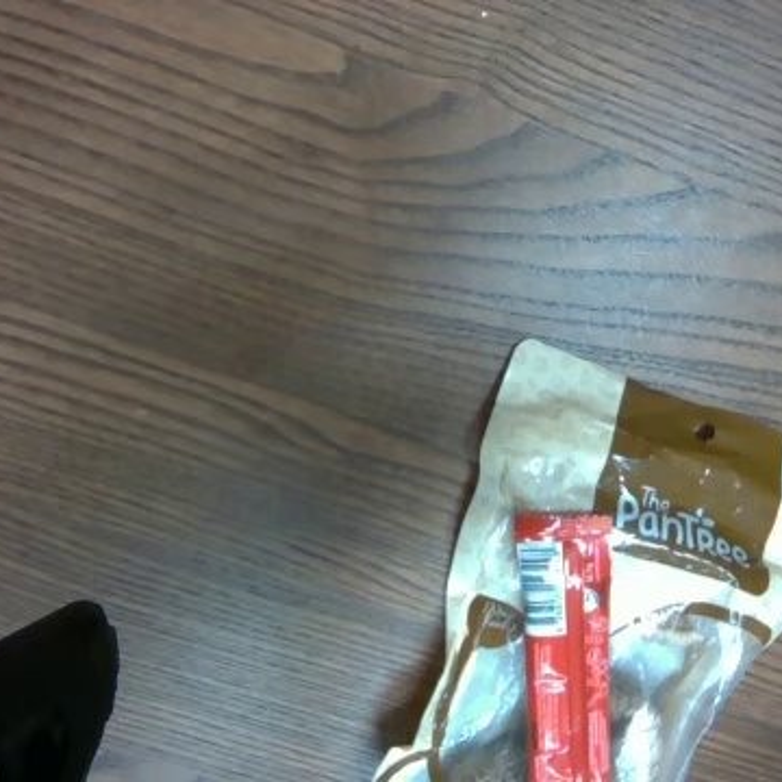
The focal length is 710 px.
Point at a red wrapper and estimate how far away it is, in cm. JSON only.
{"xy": [559, 539], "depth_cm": 24.5}
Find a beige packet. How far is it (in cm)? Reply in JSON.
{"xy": [733, 502], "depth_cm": 25.8}
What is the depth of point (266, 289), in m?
0.255
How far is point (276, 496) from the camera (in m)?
0.268
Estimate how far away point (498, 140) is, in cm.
25.2
